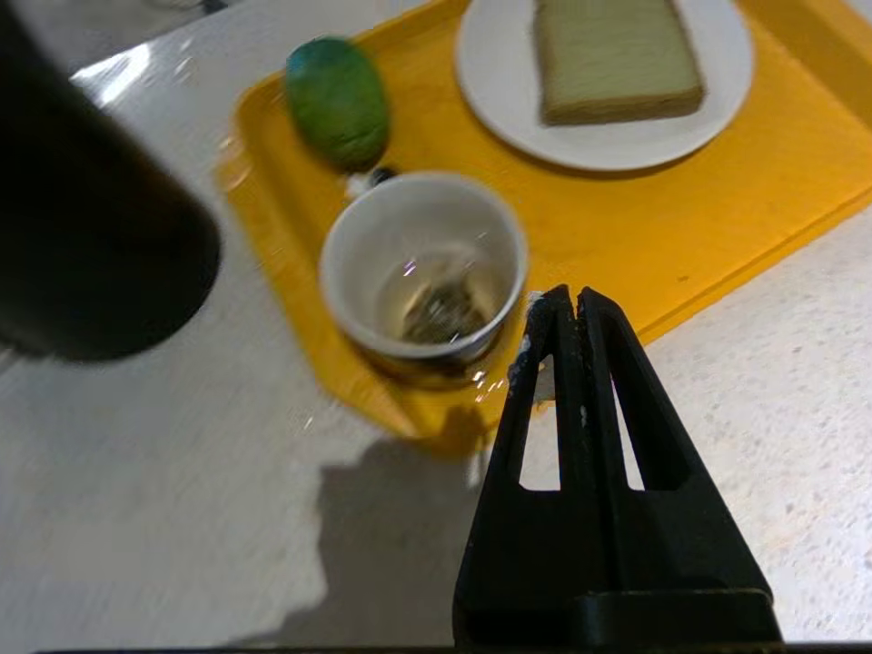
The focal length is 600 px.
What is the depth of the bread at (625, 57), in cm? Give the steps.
Actual size ~ 10.5 cm
Edges: (539, 63), (692, 53)
Size in pixels = sqrt((692 - 539)**2 + (63 - 53)**2) = 153 px
Distance from the camera = focal length * actual size / size in pixels = 600 * 10.5 / 153 = 41.2 cm
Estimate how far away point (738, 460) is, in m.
0.362
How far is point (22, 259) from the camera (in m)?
0.278
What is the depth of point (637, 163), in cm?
39.8
